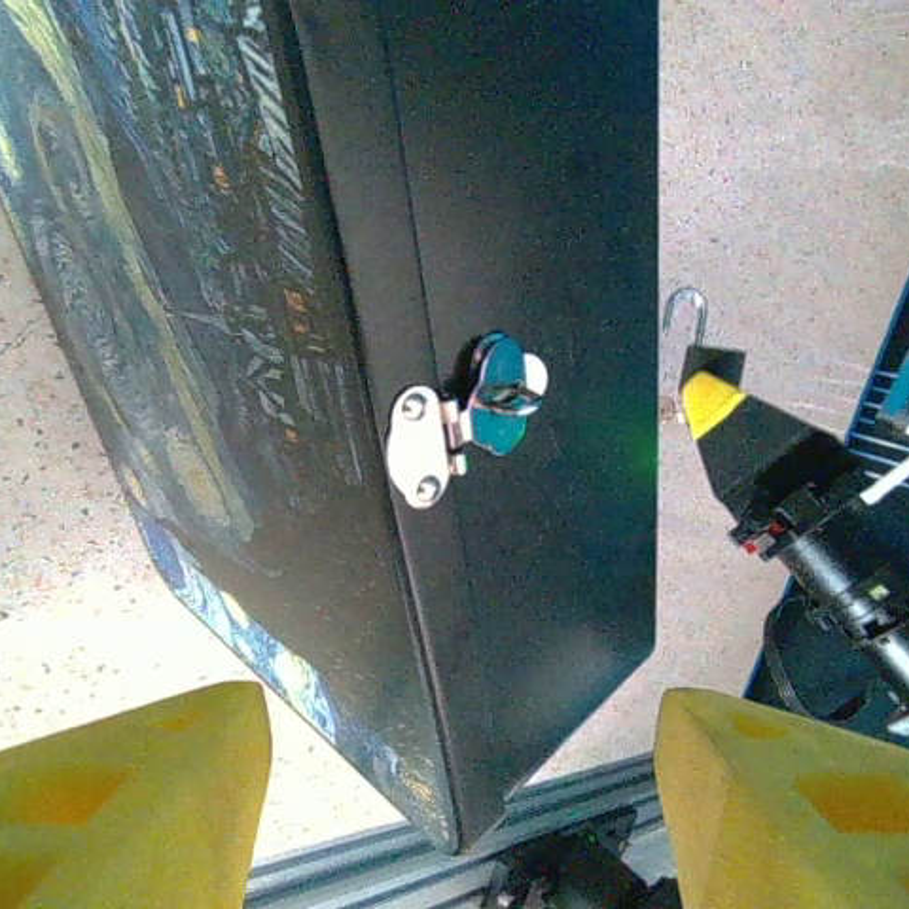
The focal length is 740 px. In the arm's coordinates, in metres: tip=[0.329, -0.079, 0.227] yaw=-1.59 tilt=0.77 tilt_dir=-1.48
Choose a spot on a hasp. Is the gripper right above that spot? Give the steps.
Hasp: at (461, 419)
Spot straight below the gripper: (8, 373)
Gap right in the picture ≈ 0.034 m
Gap up in the picture ≈ 0.023 m, ignoring height (the point only appears below the landing spot because of the viewpoint)
Picture right, in the arm's axes = (cos(yaw), sin(yaw)) = (cos(-1.59), sin(-1.59)) = (-0.019, -1.000)
Picture up, in the arm's axes = (-sin(yaw), cos(yaw)) = (1.000, -0.019)
Move = gap right × picture right + gap up × picture up = 0.034 × (-0.019, -1.000) + 0.023 × (1.000, -0.019) = (0.022, -0.034) m
Goal = tip + move = (0.329, -0.079) + (0.022, -0.034) = (0.351, -0.113) m
Distance to move = √(0.022² + (-0.034)²) = 0.040 m
Lined up (within 0.02 m)? 0.040 ≥ 0.02, so no
